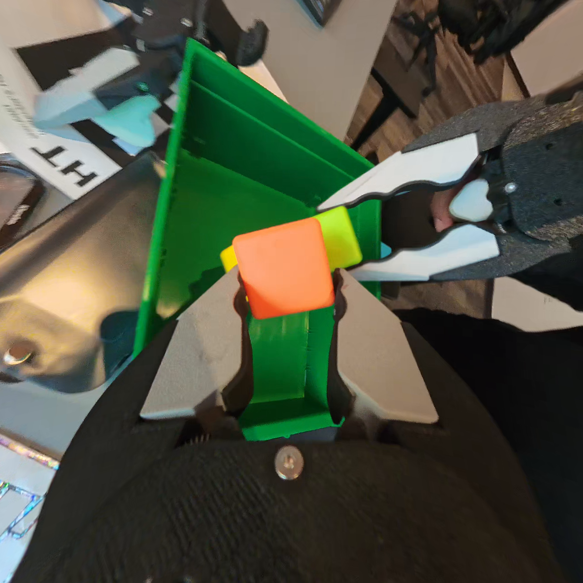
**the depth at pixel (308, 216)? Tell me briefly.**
Maybe 14 inches.

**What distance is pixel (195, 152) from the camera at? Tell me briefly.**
10 inches from the camera.

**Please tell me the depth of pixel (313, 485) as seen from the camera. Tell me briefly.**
2 inches.

